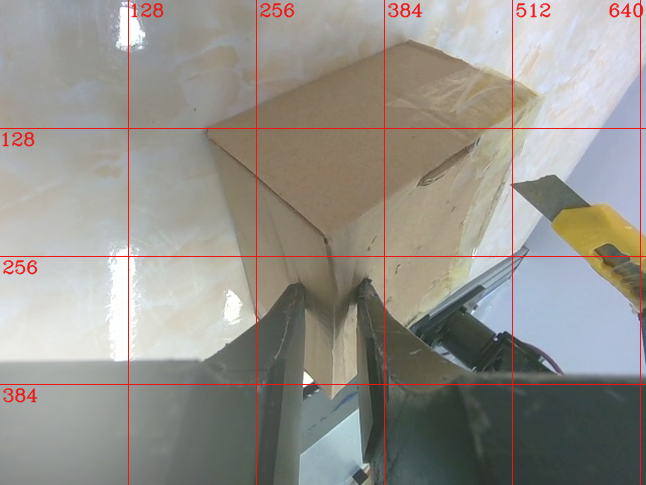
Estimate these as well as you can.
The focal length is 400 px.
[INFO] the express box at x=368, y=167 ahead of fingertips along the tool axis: 1.0 centimetres
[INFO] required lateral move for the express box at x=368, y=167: right
